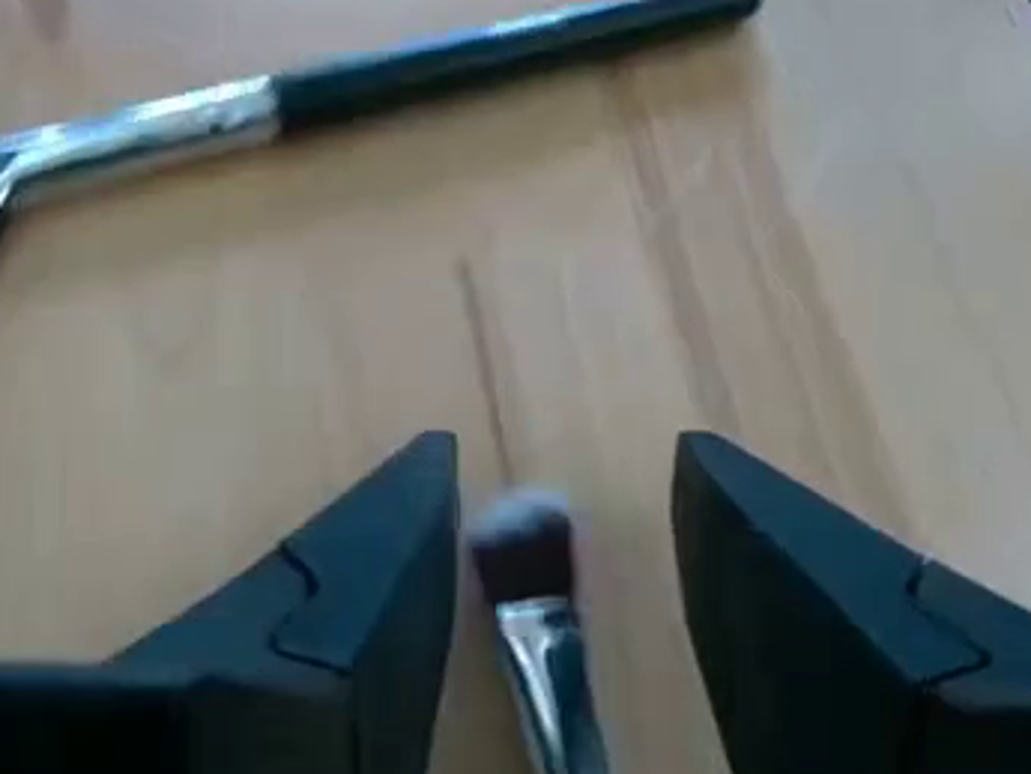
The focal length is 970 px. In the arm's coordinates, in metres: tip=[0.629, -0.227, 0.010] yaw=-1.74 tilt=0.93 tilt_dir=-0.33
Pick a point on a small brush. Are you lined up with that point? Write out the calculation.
Small brush: at (533, 572)
Going straight down, the gripper lands at: (546, 480)
Error right in the picture ≈ -0.002 m
Error up in the picture ≈ -0.012 m
Picture right, in the arm's axes = (cos(yaw), sin(yaw)) = (cos(-1.74), sin(-1.74)) = (-0.168, -0.986)
Picture up, in the arm's axes = (-sin(yaw), cos(yaw)) = (0.986, -0.168)
Move = error right × picture right + error up × picture up = -0.002 × (-0.168, -0.986) + (-0.012) × (0.986, -0.168) = (-0.011, 0.004) m
Goal = tip + move = (0.629, -0.227) + (-0.011, 0.004) = (0.618, -0.223) m
Distance to move = √((-0.011)² + 0.004²) = 0.012 m
Lined up (within 0.02 m)? 0.012 < 0.02, so yes
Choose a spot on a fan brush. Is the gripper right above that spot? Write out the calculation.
Fan brush: at (210, 118)
Going straight down, the gripper lands at: (546, 480)
Error right in the picture ≈ -0.043 m
Error up in the picture ≈ 0.041 m
Picture right, in the arm's axes = (cos(yaw), sin(yaw)) = (cos(-1.74), sin(-1.74)) = (-0.168, -0.986)
Picture up, in the arm's axes = (-sin(yaw), cos(yaw)) = (0.986, -0.168)
Move = error right × picture right + error up × picture up = -0.043 × (-0.168, -0.986) + 0.041 × (0.986, -0.168) = (0.048, 0.036) m
Goal = tip + move = (0.629, -0.227) + (0.048, 0.036) = (0.677, -0.191) m
Distance to move = √(0.048² + 0.036²) = 0.060 m
Lined up (within 0.02 m)? 0.060 ≥ 0.02, so no
